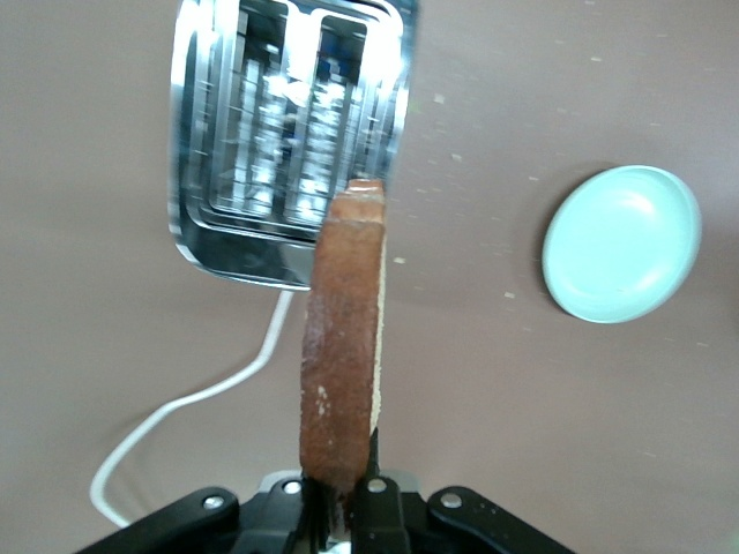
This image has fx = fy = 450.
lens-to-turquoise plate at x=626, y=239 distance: 0.559 m
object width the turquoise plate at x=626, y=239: 0.201 m
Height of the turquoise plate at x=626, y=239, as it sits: 0.019 m
